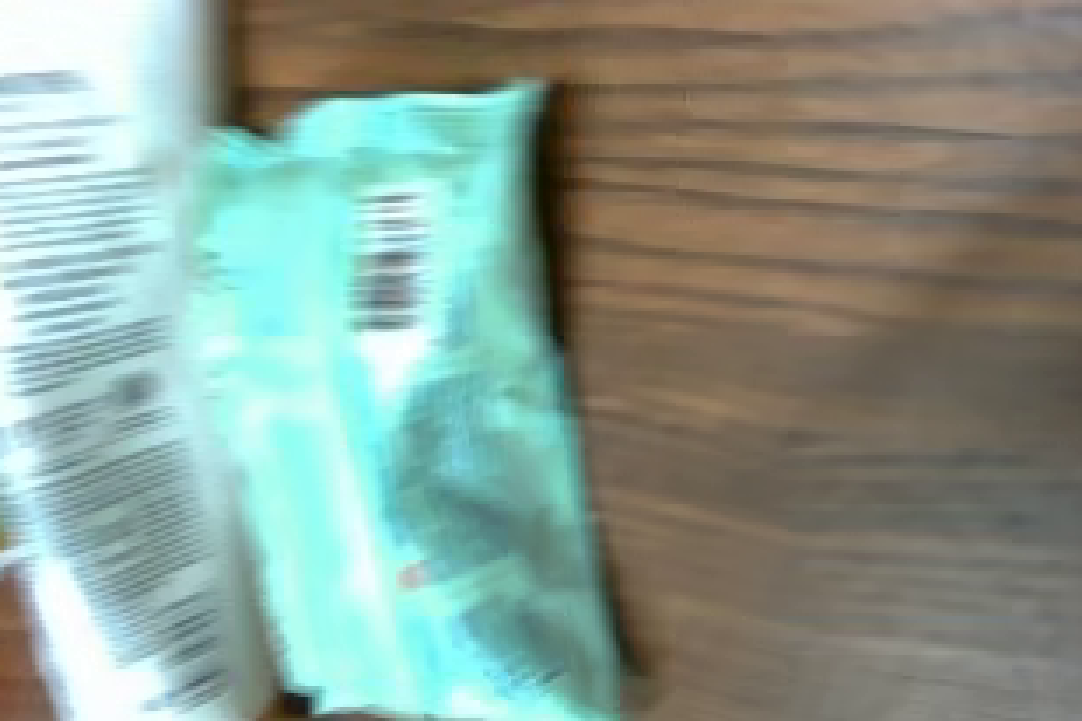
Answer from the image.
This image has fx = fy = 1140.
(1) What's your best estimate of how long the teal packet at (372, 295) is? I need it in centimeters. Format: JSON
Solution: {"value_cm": 11.8}
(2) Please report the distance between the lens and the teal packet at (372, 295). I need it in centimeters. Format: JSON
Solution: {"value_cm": 19.3}
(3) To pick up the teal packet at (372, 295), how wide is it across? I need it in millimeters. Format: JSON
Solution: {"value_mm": 66}
